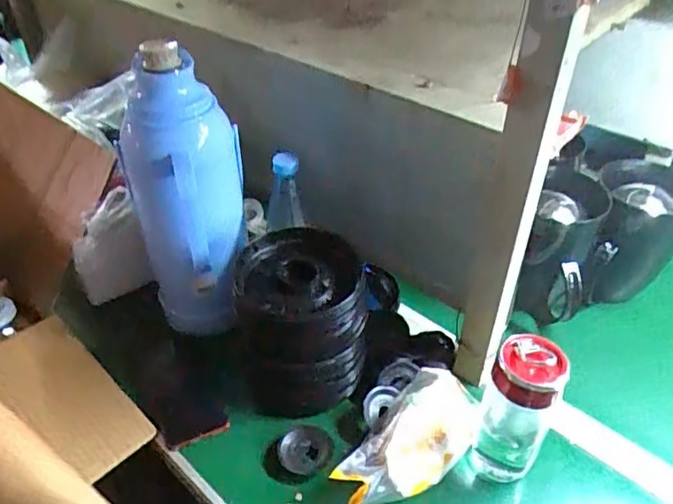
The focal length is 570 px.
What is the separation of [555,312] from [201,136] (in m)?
0.543

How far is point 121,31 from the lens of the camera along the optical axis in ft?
3.270

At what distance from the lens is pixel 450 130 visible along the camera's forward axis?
2.084ft

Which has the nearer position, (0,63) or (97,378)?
(97,378)

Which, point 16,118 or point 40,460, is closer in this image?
point 40,460

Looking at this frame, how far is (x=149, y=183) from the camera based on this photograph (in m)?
0.628

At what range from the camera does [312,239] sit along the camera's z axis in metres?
0.656

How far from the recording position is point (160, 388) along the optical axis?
2.761ft

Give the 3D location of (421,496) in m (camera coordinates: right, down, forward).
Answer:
(0.089, 0.254, 0.589)

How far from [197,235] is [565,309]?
51.8cm

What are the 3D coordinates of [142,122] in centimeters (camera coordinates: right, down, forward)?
(-21.2, -14.2, 62.1)

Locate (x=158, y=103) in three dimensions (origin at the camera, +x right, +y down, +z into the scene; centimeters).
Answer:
(-19.0, -15.9, 60.8)

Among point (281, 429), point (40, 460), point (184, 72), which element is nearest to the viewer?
point (40, 460)

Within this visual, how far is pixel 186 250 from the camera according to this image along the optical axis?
670 millimetres

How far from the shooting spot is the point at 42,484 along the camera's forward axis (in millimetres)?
379

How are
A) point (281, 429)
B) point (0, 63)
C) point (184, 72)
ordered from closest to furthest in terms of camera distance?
point (184, 72) < point (281, 429) < point (0, 63)

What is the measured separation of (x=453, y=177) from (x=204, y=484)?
0.477 metres

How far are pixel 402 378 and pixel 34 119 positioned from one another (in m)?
0.620

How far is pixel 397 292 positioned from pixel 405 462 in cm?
26.9

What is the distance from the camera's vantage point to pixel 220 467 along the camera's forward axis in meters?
0.624

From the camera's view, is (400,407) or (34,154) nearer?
(400,407)

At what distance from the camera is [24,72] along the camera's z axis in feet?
3.474

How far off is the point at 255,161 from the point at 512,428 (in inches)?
24.63
